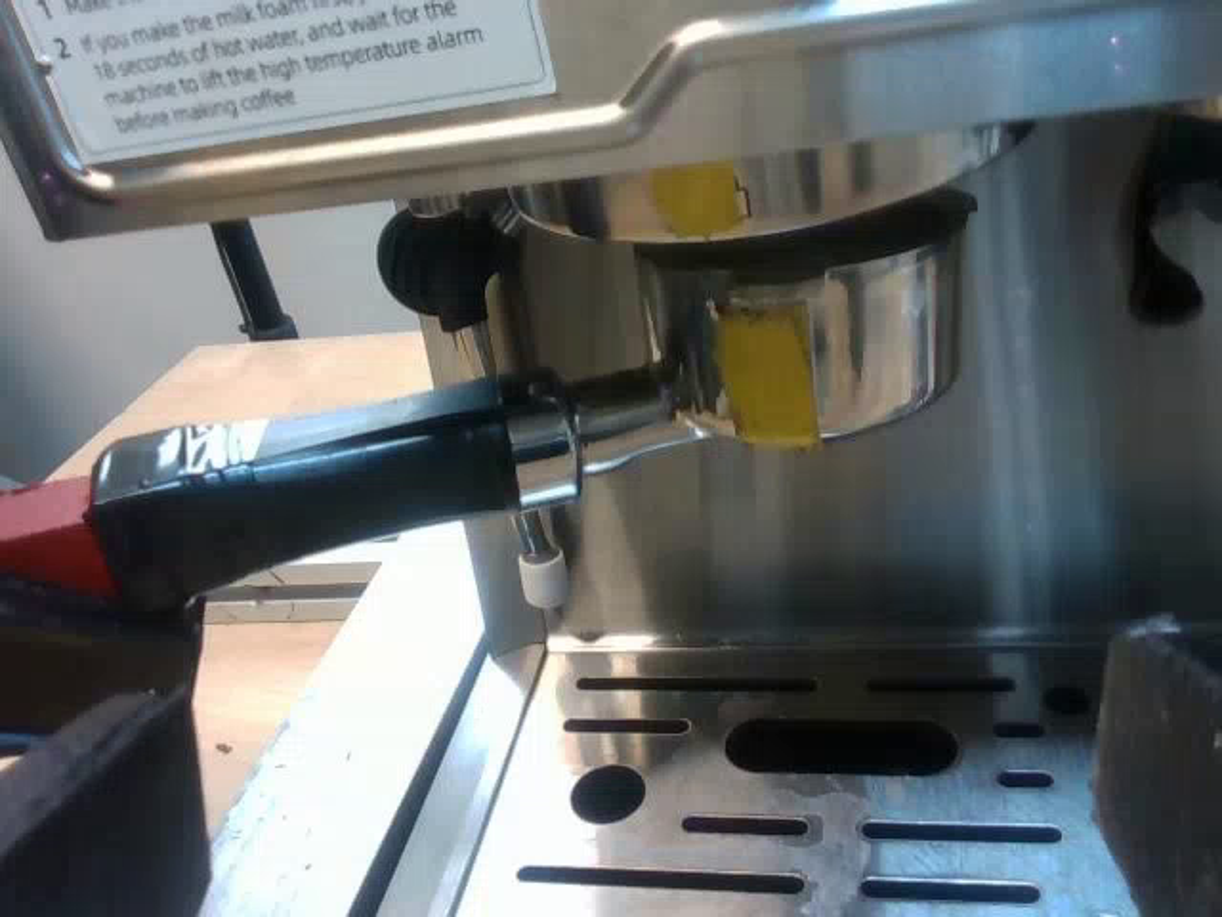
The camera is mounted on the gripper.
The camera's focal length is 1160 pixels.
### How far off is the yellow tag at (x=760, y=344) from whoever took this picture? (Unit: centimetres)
approximately 19.8 centimeters

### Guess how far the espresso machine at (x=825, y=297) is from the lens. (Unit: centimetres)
approximately 19.1 centimeters

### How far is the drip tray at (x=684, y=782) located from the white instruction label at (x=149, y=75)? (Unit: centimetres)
approximately 19.8 centimeters

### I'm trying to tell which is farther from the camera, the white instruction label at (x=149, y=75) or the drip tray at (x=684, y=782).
the drip tray

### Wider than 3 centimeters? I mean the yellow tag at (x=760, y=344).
nope

